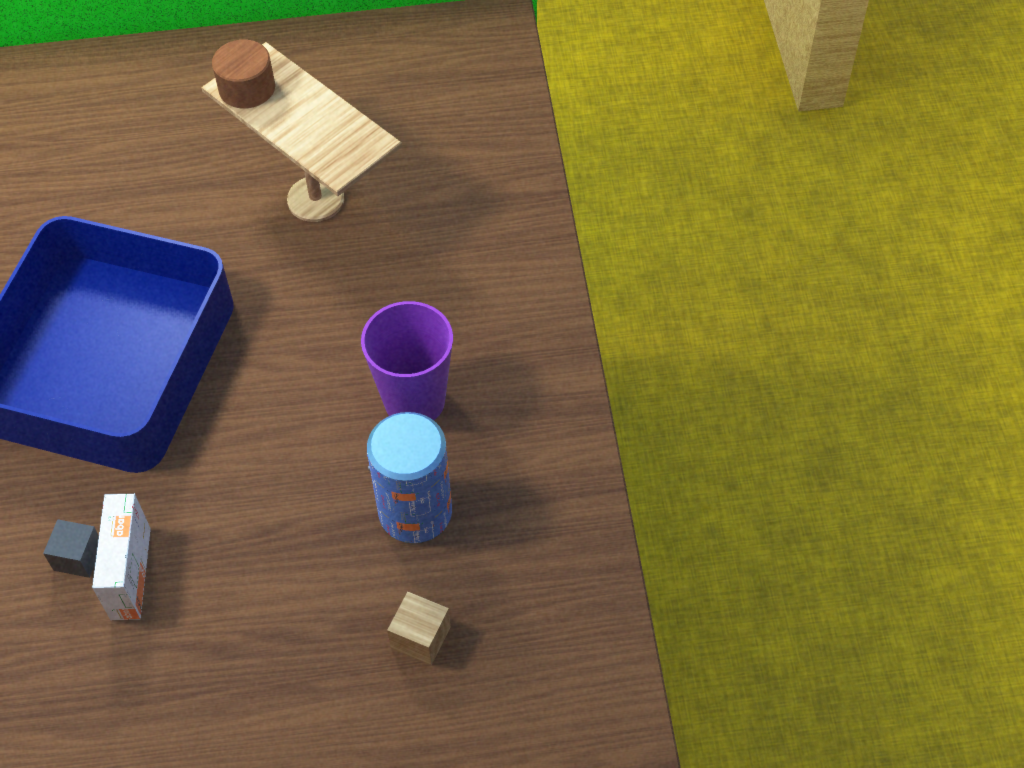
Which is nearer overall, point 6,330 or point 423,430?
point 423,430

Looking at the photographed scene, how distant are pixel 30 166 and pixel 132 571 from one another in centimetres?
52.3

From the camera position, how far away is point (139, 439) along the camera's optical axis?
1.369 m

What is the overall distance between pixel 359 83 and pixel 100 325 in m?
0.396

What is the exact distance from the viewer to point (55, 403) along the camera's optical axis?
144.9 cm

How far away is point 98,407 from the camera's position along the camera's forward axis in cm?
144.6

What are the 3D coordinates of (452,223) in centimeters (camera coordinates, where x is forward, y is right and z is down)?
(156.3, -6.0, -16.3)

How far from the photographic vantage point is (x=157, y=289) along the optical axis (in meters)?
1.519

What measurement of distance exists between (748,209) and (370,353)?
52.24 inches

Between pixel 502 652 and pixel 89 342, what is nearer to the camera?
pixel 502 652

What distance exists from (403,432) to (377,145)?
0.312 metres

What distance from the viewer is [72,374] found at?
1.466 m

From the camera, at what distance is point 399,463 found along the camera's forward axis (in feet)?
4.174

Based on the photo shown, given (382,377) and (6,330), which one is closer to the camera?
(382,377)

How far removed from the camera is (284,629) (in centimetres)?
132.5

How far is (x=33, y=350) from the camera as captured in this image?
4.861 feet

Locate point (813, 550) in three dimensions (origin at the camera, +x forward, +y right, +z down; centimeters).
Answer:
(223.2, 43.6, 24.1)
